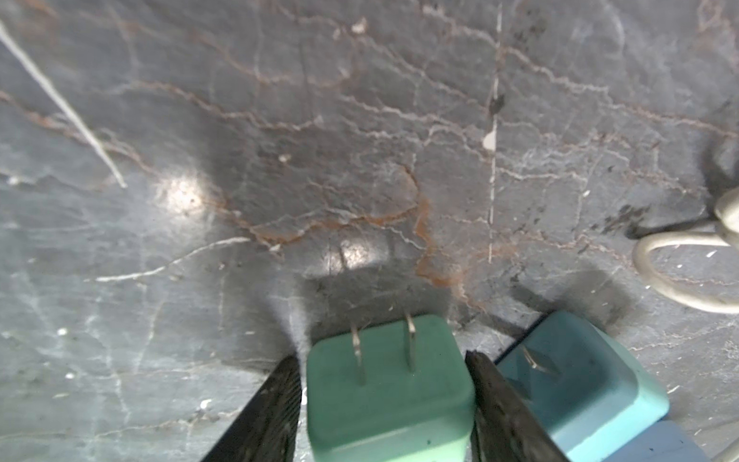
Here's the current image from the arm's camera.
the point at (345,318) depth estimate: 0.093 meters.
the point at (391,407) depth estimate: 0.076 meters.
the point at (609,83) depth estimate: 0.069 meters.
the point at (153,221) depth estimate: 0.068 meters.
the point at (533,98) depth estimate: 0.067 meters.
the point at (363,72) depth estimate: 0.059 meters.
